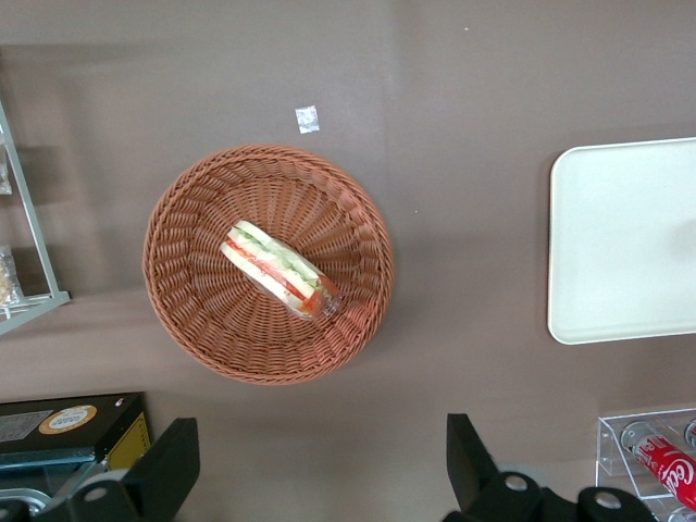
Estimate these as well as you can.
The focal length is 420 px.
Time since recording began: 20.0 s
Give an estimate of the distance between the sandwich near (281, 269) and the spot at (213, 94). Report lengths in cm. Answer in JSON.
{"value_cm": 23.6}
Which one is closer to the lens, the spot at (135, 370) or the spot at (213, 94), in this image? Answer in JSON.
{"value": "spot at (213, 94)"}
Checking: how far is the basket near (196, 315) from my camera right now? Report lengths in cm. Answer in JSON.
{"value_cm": 54.2}
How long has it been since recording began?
It has been 20.0 s since recording began.
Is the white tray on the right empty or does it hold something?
Empty
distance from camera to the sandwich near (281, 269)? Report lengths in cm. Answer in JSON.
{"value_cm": 45.4}
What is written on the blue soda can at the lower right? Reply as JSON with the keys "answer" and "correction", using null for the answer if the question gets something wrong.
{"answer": null, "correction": "The can at the lower right is red, not blue."}
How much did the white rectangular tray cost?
The photo doesn't show what the tray cost, so I can't tell.
